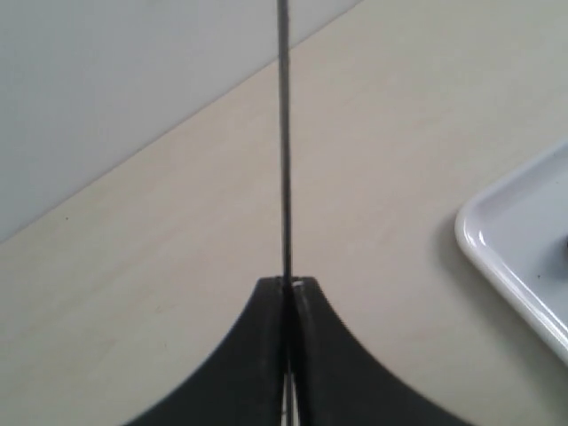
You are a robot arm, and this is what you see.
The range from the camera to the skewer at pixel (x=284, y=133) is 15.3 inches.
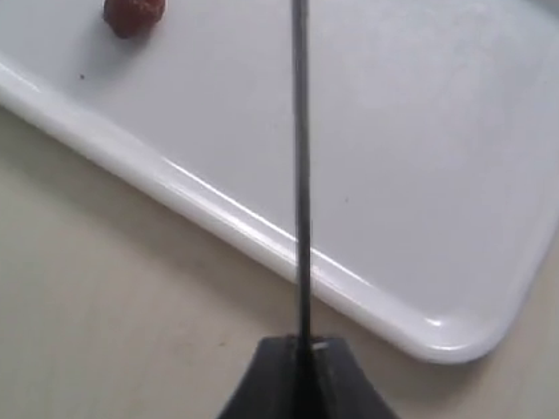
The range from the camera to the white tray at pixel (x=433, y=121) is 11.2 inches.
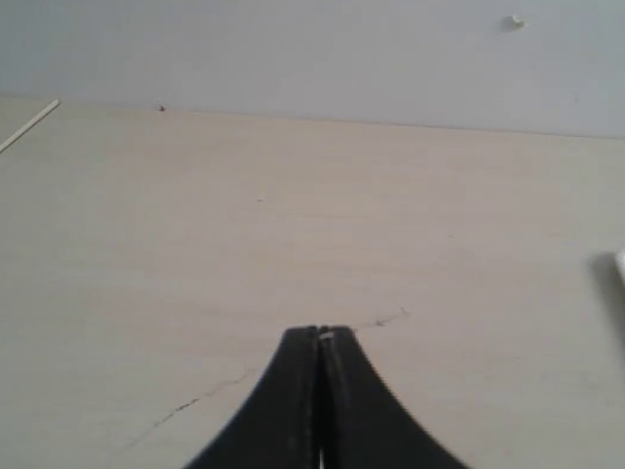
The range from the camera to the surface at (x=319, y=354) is 4.0 inches.
